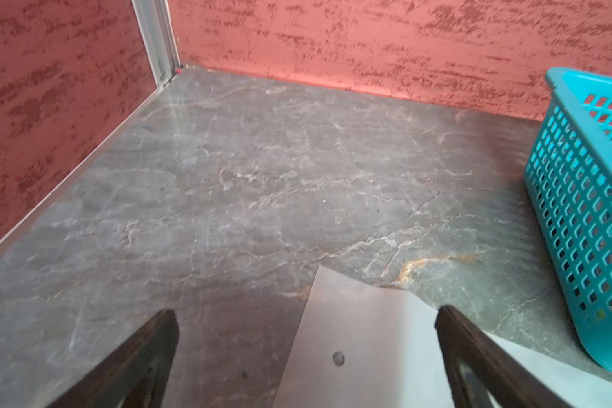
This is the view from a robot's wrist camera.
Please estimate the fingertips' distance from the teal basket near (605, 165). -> 0.204 metres.
